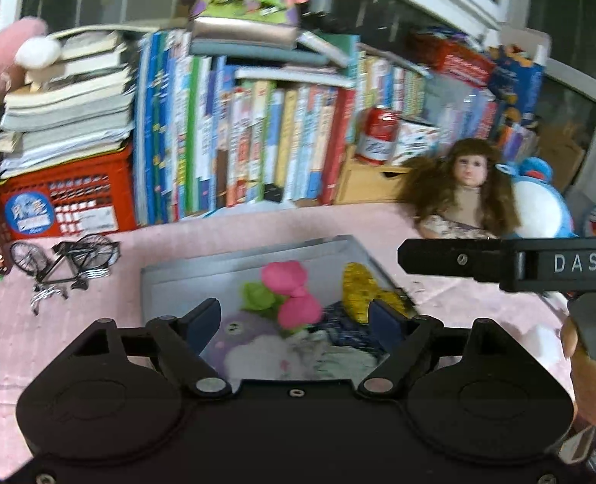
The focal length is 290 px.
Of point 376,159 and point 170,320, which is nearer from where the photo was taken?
point 170,320

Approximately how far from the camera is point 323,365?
0.226 metres

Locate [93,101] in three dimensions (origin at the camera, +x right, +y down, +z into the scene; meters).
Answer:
(-0.247, -0.167, 0.246)

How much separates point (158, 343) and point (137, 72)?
357mm

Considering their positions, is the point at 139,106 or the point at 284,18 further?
the point at 284,18

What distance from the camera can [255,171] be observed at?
1.578 ft

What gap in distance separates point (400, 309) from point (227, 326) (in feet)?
0.636

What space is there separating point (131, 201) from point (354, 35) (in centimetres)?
45.0

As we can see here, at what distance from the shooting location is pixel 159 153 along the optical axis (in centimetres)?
35.7

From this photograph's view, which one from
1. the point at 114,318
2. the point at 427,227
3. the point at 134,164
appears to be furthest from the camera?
the point at 427,227

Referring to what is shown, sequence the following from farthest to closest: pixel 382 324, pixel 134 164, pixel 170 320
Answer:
pixel 134 164, pixel 382 324, pixel 170 320

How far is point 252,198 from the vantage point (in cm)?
51.4

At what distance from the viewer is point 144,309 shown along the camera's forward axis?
10.27 inches

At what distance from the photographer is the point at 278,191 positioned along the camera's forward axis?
0.530 metres

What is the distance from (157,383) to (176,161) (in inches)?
15.42

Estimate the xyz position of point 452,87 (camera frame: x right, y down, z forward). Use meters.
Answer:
(0.328, -0.326, 0.477)

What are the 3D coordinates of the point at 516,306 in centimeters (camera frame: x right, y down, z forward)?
(39.5, 12.0, 39.6)

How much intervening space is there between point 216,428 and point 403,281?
40.2 centimetres

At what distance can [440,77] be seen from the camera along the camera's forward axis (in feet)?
1.596

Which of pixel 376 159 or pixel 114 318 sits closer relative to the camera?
pixel 114 318

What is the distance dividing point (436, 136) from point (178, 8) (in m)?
0.640

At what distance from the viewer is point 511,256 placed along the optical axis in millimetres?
95

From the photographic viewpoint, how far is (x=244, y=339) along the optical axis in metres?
0.248
